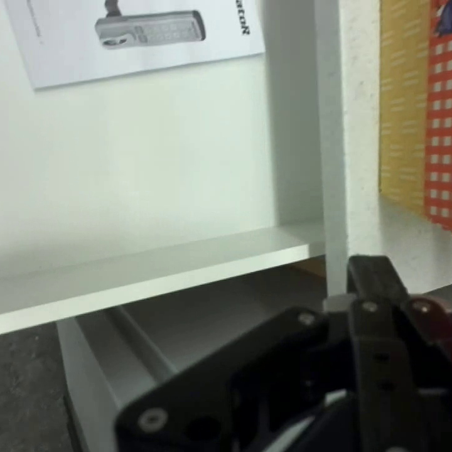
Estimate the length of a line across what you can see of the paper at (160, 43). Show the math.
True span ≈ 20.5 cm
Opposite edges: (18, 43), (263, 43)
Span in the image = 263 - 18 = 245 px
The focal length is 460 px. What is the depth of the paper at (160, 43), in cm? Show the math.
Depth = focal length · true span / span in the image = 460 · 20.5 / 245 = 38.5 cm
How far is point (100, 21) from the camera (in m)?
0.37
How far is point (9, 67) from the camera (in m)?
0.35
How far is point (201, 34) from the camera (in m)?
0.41
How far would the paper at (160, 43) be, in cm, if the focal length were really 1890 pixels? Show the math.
Depth = focal length · true span / span in the image = 1890 · 20.5 / 245 = 158.1 cm
